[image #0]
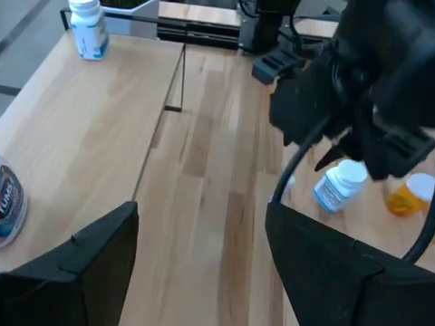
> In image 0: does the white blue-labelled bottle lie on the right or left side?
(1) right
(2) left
(2) left
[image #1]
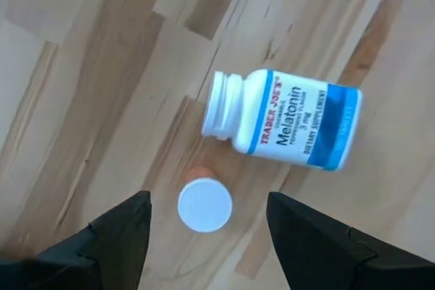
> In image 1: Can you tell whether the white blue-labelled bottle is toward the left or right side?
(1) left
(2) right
(2) right
